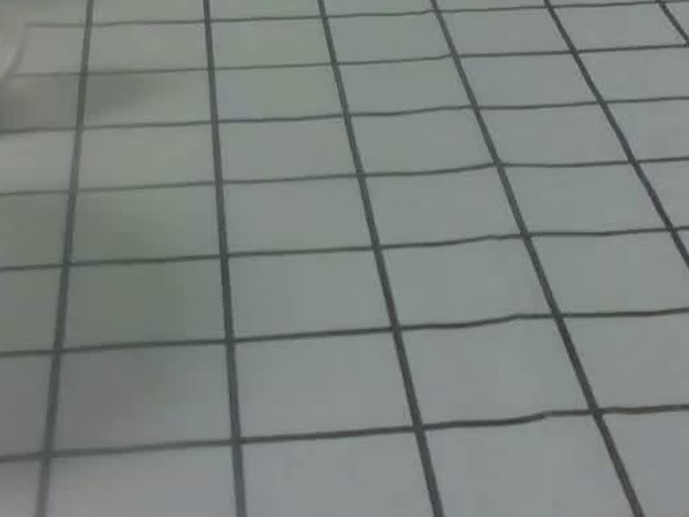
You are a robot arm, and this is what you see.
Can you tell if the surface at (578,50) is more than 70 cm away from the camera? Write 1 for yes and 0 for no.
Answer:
0
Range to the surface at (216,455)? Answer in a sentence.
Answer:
The surface at (216,455) sits about 31.3 cm away.
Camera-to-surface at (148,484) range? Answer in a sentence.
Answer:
The surface at (148,484) sits about 30.5 cm away.
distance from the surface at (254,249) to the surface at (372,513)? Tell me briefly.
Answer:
11.3 cm
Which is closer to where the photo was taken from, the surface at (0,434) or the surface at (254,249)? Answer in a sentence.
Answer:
The closer one is the surface at (0,434).
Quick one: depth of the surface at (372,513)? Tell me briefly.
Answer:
Close to 29.7 cm.
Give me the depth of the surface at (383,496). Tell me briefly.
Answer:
30.1 cm, roughly.
